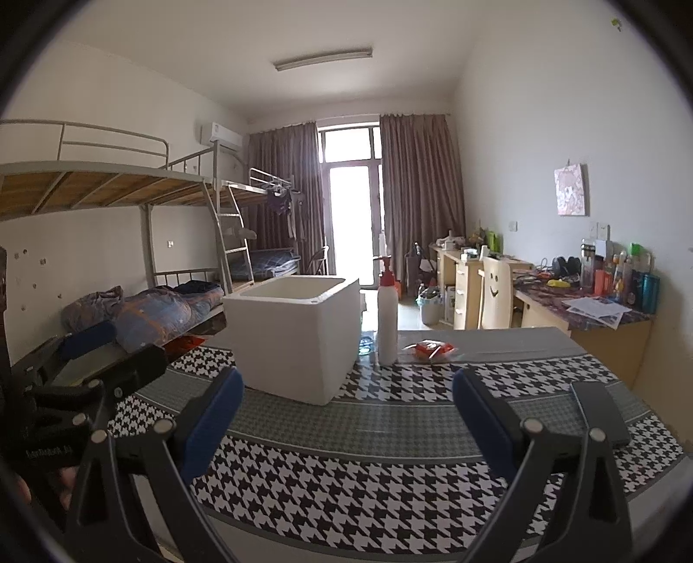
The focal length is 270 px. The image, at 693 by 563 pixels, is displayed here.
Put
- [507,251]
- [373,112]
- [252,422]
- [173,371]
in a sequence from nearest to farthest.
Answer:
[252,422] < [173,371] < [507,251] < [373,112]

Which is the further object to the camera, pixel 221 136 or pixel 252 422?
pixel 221 136

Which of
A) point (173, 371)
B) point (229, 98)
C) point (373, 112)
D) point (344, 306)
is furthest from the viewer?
point (373, 112)

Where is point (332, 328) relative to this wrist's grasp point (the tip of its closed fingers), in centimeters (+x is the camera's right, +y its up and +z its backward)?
(-2.1, -1.1, -24.2)

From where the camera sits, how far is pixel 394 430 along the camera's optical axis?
306mm

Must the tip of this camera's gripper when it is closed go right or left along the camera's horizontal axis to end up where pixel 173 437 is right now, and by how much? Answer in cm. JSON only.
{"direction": "left", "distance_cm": 5.6}

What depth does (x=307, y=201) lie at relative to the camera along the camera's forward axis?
3757 mm

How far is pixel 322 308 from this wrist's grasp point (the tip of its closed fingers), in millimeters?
207

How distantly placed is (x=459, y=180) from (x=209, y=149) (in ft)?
10.626

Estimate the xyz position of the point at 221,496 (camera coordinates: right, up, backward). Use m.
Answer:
(-0.133, -0.212, -0.195)

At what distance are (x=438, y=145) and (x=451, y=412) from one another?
3974 millimetres

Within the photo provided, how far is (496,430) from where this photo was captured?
69 millimetres

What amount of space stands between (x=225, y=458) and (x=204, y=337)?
2094 millimetres

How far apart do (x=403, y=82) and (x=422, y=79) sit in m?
0.277

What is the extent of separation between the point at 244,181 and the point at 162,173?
284.1 centimetres

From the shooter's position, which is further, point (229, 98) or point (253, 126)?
point (253, 126)

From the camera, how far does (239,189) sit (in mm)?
2260

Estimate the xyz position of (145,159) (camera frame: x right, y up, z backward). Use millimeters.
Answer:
(-2087, 1409, -1877)

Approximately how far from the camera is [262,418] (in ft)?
1.098

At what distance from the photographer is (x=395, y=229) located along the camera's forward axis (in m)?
3.695

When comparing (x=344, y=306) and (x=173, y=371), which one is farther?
(x=173, y=371)

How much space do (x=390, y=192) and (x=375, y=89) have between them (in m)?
1.616

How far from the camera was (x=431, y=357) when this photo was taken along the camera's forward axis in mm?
452

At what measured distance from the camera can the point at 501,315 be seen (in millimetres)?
1078

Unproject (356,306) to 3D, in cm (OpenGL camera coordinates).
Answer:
(1.6, -2.0, -46.8)

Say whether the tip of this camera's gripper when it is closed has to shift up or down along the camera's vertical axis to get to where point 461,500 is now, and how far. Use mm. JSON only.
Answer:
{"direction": "down", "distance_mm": 165}

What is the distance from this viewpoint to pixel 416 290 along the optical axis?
3411mm
